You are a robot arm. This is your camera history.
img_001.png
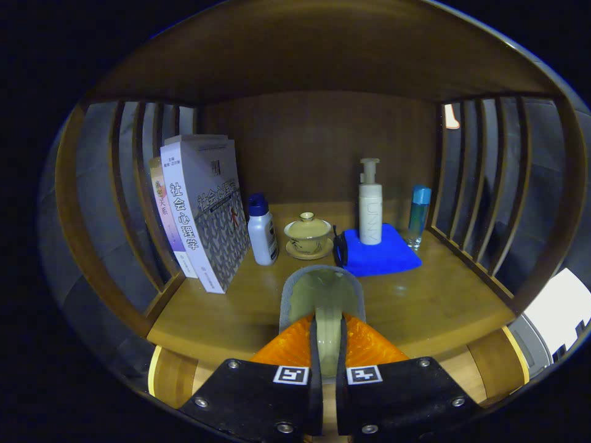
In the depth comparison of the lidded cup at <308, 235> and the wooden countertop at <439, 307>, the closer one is the wooden countertop.
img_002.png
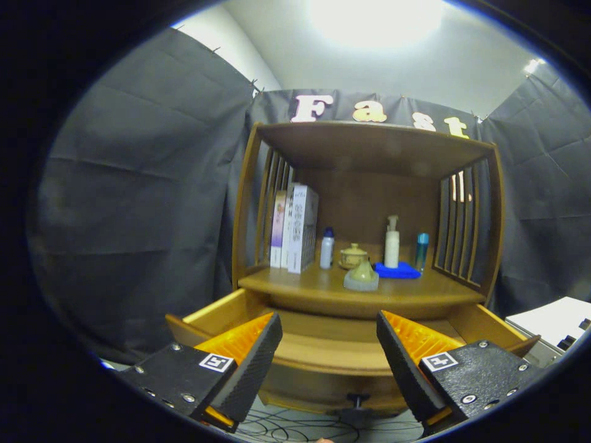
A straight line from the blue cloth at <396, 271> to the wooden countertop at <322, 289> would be 0.230 m long.
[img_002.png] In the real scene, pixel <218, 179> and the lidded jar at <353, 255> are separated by 0.840 m, point to point.
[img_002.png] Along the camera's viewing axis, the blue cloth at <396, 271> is 0.468 m out.
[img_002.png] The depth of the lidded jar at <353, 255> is 0.547 m.
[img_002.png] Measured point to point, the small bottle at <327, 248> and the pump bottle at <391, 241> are 0.200 m apart.
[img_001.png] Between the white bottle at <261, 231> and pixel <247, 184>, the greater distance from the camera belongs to pixel <247, 184>.
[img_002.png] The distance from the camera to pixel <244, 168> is 0.388 m.
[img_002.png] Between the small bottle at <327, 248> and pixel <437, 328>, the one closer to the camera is pixel <437, 328>.
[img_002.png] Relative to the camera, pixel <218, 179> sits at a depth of 1.023 m.
